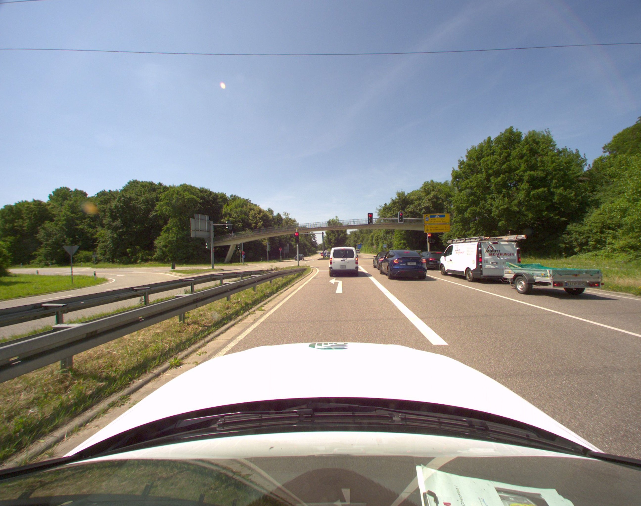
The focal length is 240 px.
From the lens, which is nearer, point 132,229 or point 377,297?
point 377,297

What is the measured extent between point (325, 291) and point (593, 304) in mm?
7749

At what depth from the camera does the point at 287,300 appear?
7571mm

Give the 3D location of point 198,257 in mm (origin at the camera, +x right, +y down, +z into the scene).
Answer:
(-28783, 1421, 54655)

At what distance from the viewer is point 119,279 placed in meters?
23.5

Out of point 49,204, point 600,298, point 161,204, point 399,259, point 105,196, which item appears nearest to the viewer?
point 600,298

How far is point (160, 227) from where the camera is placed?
197 ft

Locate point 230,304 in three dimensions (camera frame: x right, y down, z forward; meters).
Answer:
(-2.59, 1.42, 6.57)

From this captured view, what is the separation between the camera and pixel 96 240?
61630 mm

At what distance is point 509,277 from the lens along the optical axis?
361 inches

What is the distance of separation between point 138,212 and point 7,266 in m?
40.5

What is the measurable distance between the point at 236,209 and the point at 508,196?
64.2 meters

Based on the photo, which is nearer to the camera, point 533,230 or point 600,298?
point 600,298

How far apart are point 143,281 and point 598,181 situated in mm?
45317

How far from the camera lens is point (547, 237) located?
2643cm

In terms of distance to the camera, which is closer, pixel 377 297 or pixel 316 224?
pixel 377 297

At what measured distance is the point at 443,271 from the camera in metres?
14.6

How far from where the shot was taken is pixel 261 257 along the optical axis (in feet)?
214

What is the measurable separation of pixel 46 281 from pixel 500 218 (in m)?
42.6

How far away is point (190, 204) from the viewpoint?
184ft

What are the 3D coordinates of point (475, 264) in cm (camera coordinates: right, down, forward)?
(692, 61, 1101)

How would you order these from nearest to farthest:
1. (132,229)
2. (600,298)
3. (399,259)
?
(600,298) → (399,259) → (132,229)

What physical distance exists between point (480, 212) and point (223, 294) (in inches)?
1132
